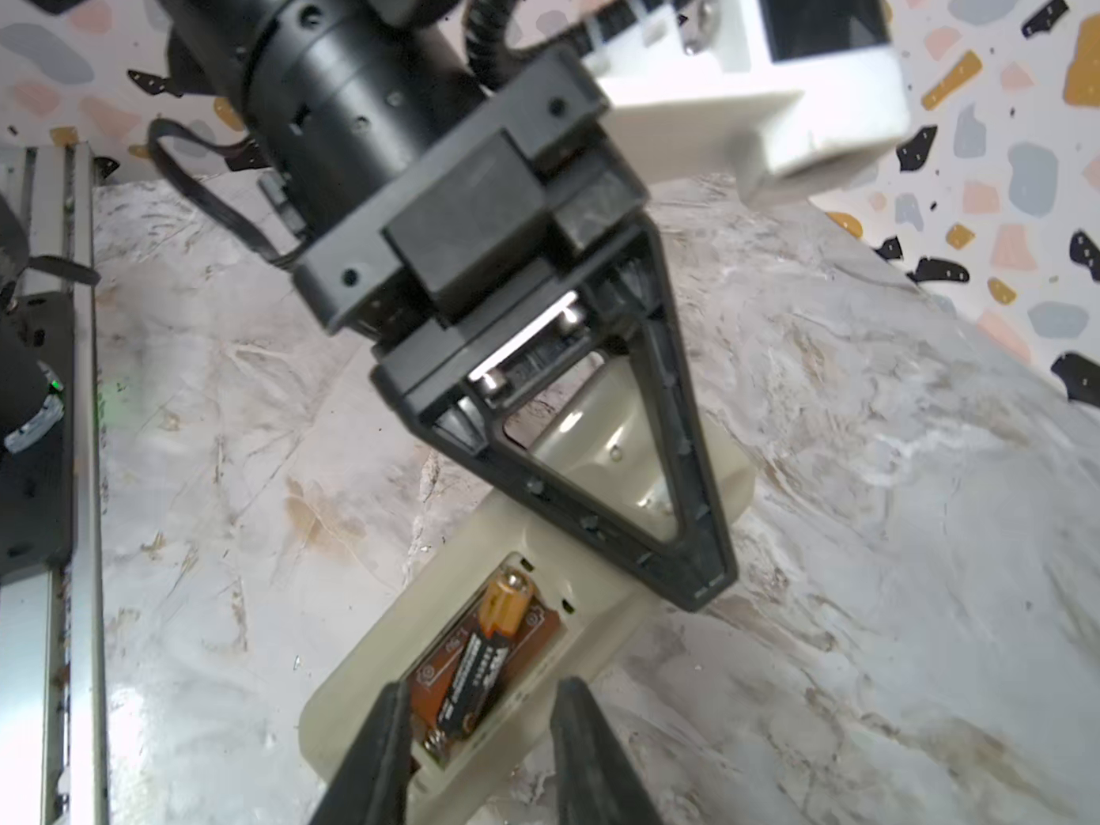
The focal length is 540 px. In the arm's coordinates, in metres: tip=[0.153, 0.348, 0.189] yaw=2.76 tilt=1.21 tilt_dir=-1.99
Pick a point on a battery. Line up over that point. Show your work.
Battery: pixel (508, 594)
Going straight down, the gripper lands at: (455, 766)
Offset right in the picture ≈ 0.010 m
Offset up in the picture ≈ 0.029 m
Picture right, in the arm's axes = (cos(yaw), sin(yaw)) = (cos(2.76), sin(2.76)) = (-0.928, 0.372)
Picture up, in the arm's axes = (-sin(yaw), cos(yaw)) = (-0.372, -0.928)
Move = offset right · picture right + offset up · picture up = 0.010 · (-0.928, 0.372) + 0.029 · (-0.372, -0.928) = (-0.020, -0.023) m
Goal = tip + move = (0.153, 0.348) + (-0.020, -0.023) = (0.133, 0.325) m
Length of the move = √((-0.020)² + (-0.023)²) = 0.030 m
Lined up before the move (within 0.02 m)? 0.030 ≥ 0.02, so no
